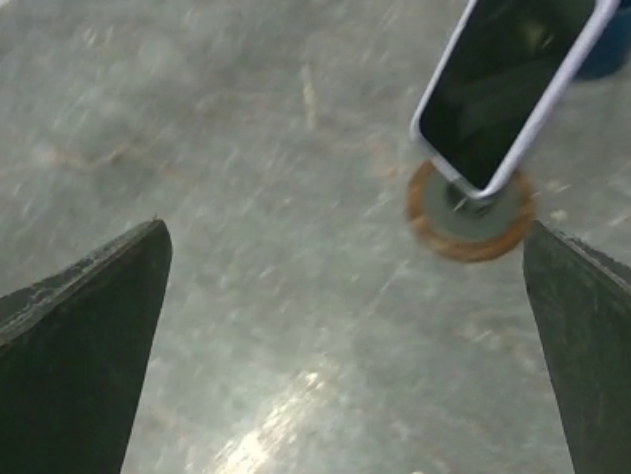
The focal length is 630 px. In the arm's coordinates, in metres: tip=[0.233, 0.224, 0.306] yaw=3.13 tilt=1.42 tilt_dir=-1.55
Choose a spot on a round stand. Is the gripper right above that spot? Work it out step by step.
Round stand: at (464, 228)
Going straight down, the gripper lands at: (434, 425)
Offset right in the picture ~ 0.032 m
Offset up in the picture ~ 0.128 m
Picture right, in the arm's axes = (cos(yaw), sin(yaw)) = (cos(3.13), sin(3.13)) = (-1.000, 0.012)
Picture up, in the arm's axes = (-sin(yaw), cos(yaw)) = (-0.012, -1.000)
Move = offset right * picture right + offset up * picture up = 0.032 * (-1.000, 0.012) + 0.128 * (-0.012, -1.000) = (-0.034, -0.128) m
New position = tip + move = (0.233, 0.224) + (-0.034, -0.128) = (0.199, 0.096) m
Distance to move = sqrt((-0.034)**2 + (-0.128)**2) = 0.132 m
Lined up (within 0.02 m)? 0.132 >= 0.02, so no
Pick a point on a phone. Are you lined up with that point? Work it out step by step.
Phone: at (543, 2)
Going straight down, the gripper lands at: (434, 425)
Offset right in the picture ~ 0.085 m
Offset up in the picture ~ 0.185 m
Picture right, in the arm's axes = (cos(yaw), sin(yaw)) = (cos(3.13), sin(3.13)) = (-1.000, 0.012)
Picture up, in the arm's axes = (-sin(yaw), cos(yaw)) = (-0.012, -1.000)
Move = offset right * picture right + offset up * picture up = 0.085 * (-1.000, 0.012) + 0.185 * (-0.012, -1.000) = (-0.087, -0.184) m
New position = tip + move = (0.233, 0.224) + (-0.087, -0.184) = (0.146, 0.040) m
Distance to move = sqrt((-0.087)**2 + (-0.184)**2) = 0.204 m
Lined up (within 0.02 m)? 0.204 >= 0.02, so no
